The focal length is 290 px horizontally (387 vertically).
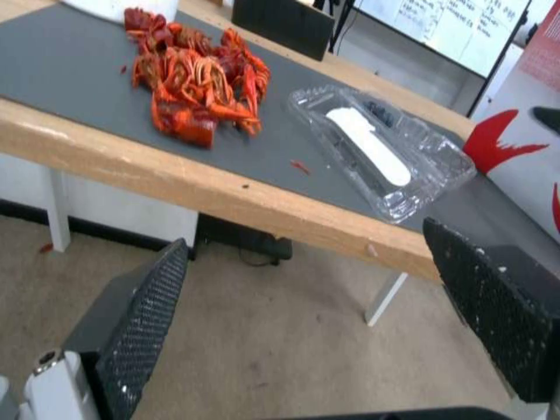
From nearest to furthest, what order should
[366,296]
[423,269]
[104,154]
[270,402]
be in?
1. [104,154]
2. [423,269]
3. [270,402]
4. [366,296]

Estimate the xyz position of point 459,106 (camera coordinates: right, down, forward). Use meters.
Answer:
(1.948, -0.863, 3.055)

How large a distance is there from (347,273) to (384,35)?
2056 mm

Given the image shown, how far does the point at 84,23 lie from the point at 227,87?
0.622 feet

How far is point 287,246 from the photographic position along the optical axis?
1.32m

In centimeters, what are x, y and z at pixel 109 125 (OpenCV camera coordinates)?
(-14.0, -5.4, 23.4)

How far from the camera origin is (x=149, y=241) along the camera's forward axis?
1107 mm

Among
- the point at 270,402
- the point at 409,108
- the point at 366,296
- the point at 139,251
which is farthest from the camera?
the point at 366,296

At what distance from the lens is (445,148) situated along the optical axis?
411 mm

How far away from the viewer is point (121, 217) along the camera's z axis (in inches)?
41.40

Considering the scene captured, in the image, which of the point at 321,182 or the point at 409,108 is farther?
the point at 409,108

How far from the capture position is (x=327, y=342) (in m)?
1.15

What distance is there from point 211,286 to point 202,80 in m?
0.89

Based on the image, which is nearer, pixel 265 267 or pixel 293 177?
pixel 293 177

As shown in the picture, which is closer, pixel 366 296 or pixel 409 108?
pixel 409 108

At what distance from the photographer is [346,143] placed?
33.5 centimetres

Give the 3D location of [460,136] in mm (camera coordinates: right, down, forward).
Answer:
(433, -136, 675)

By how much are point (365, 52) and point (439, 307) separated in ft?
6.47

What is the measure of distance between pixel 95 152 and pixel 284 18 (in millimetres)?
519

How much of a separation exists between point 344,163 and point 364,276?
1246 millimetres

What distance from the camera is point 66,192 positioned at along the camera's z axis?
0.98 m

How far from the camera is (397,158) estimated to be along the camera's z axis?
329 millimetres

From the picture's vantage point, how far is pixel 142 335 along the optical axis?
0.276 ft
